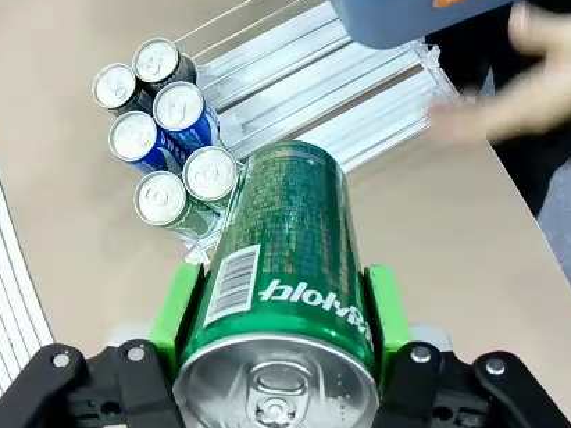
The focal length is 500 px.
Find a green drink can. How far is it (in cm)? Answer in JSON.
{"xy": [277, 380], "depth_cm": 10.1}
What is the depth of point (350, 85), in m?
0.606
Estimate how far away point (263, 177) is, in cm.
17.5
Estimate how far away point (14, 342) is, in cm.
71.8
